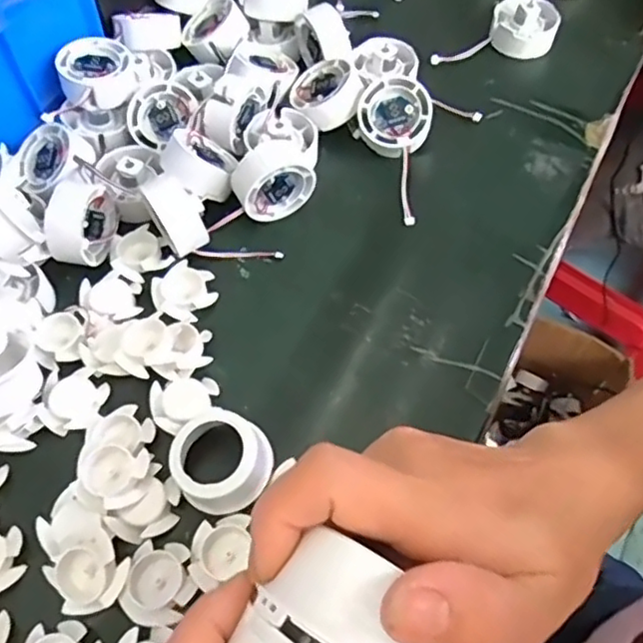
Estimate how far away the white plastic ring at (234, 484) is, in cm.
34.6
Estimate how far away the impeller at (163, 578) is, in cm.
32.3
